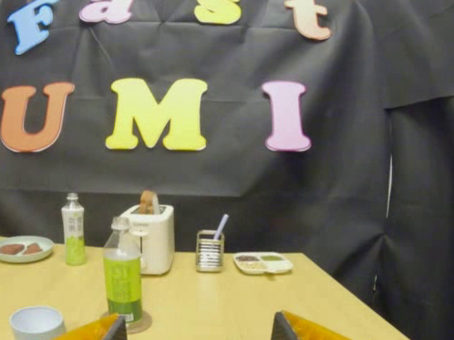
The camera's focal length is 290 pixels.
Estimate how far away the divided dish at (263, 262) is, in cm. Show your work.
True size: about 16.2 cm
Opposite edges: (234, 263), (292, 263)
Size in the image = 292 - 234 = 58 px
Depth = focal length * true size / size in the image = 290 * 16.2 / 58 = 81.0 cm
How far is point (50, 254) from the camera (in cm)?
82.8
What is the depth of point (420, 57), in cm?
70.0
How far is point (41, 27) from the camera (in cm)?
93.2
